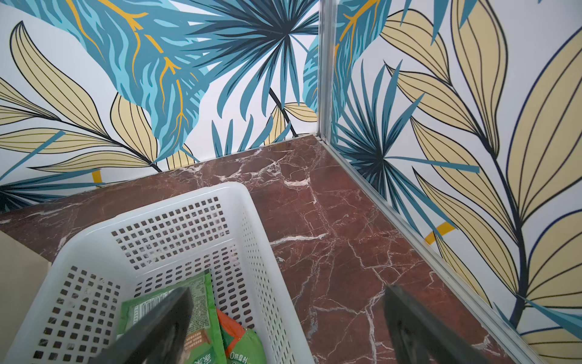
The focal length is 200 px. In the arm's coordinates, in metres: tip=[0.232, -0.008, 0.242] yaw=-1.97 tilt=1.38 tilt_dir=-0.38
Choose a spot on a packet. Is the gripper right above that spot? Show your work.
Packet: at (243, 345)
Going straight down, the gripper lands: below the image
Error right in the image ≈ -0.078 m
Error up in the image ≈ 0.041 m
Image right, in the arm's axes = (cos(yaw), sin(yaw)) = (cos(-1.97), sin(-1.97)) = (-0.389, -0.921)
Image up, in the arm's axes = (-sin(yaw), cos(yaw)) = (0.921, -0.389)
Move = error right × image right + error up × image up = -0.078 × (-0.389, -0.921) + 0.041 × (0.921, -0.389) = (0.068, 0.056) m
Goal = tip + move = (0.232, -0.008) + (0.068, 0.056) = (0.300, 0.048) m
Length of the move = √(0.068² + 0.056²) = 0.088 m
Lined up (within 0.02 m)? 0.088 ≥ 0.02, so no
